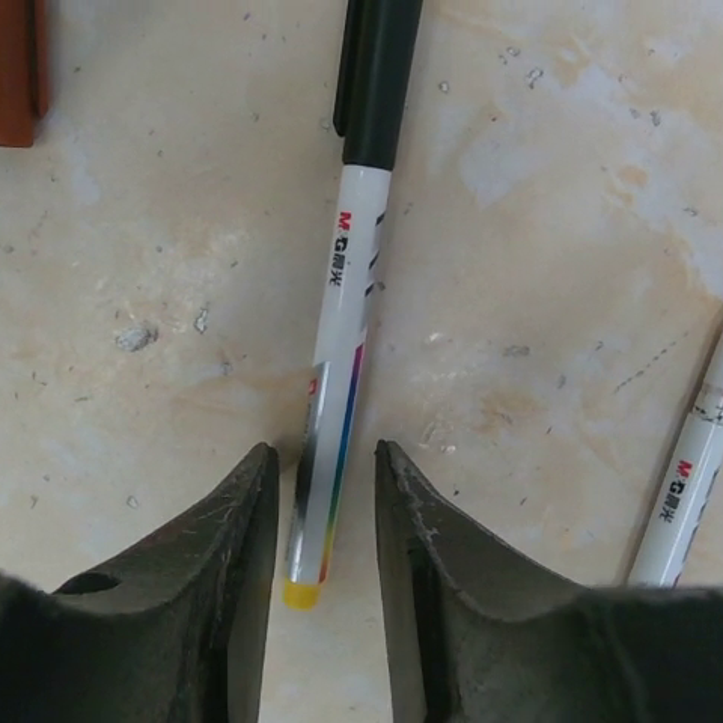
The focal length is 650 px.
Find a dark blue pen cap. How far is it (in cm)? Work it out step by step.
Location: (365, 79)
Edges: (340, 75), (407, 85)
Apparent size = sqrt((407 - 340)^2 + (85 - 75)^2) = 68 px
Real size: about 1.4 cm
Depth = focal length * real size / apparent size = 650 * 1.4 / 68 = 13.4 cm
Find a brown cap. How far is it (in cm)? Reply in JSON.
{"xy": [14, 67], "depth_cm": 12.2}
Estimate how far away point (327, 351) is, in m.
0.140
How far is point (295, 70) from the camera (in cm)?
13.3
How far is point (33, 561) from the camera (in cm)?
15.4
